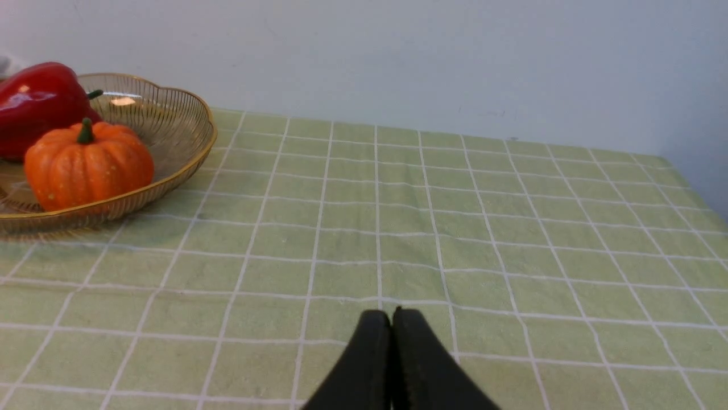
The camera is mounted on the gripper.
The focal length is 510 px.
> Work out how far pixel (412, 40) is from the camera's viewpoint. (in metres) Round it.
0.53
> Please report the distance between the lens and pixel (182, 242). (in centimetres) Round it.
38
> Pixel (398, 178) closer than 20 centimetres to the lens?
nope
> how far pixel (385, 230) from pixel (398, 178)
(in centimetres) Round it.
9
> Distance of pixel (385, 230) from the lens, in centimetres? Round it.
43
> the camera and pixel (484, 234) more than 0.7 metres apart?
nope
